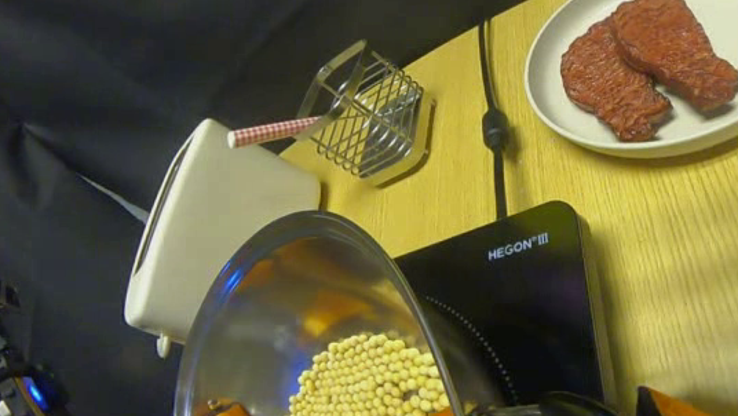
Taking depth into account, the pot located at (327, 368) and point (623, 181) are 8.6 inches apart.
The distance between the lens and the pot located at (327, 368) is 10.1 inches.
Between point (508, 32) and point (623, 181), the nearer to the camera turns out to be point (623, 181).
The estimated depth of point (222, 307) from the camera is 11.1 inches.
Comparing how far point (690, 263) and point (309, 53) are from the camera, the farther is point (309, 53).
From the viewpoint of this photo, point (636, 148) is 7.6 inches away.
Relative to the camera, point (241, 112) sits at a depth of 24.7 inches.
Straight-line distance, point (222, 307) to point (690, 263): 11.1 inches.
